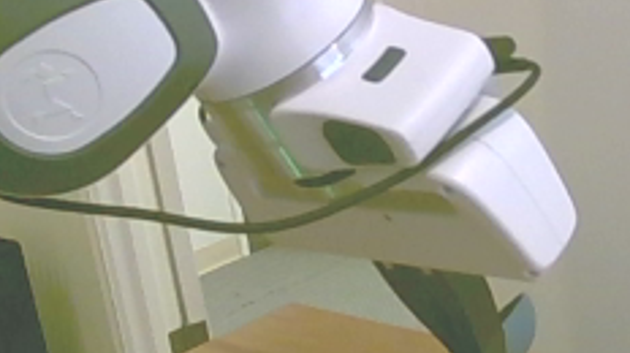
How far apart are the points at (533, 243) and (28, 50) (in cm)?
20.9
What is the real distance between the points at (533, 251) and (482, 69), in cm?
7.9
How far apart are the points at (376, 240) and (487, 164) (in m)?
0.103
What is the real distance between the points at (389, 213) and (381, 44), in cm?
8.2
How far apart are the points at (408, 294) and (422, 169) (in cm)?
13.8
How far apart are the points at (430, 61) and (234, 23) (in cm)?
8.0
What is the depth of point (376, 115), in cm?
42.0
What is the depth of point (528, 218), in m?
0.442
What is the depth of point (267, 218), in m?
0.566
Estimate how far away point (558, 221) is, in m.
0.455
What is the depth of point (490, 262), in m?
0.467
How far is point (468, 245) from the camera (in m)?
0.468
